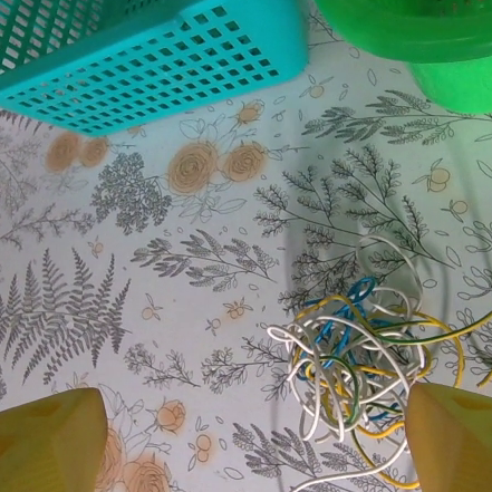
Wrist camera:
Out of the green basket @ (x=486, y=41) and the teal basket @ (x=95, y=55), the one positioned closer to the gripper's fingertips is the green basket.
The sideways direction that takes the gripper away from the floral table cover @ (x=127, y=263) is right.
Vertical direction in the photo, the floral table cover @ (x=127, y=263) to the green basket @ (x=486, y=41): up.
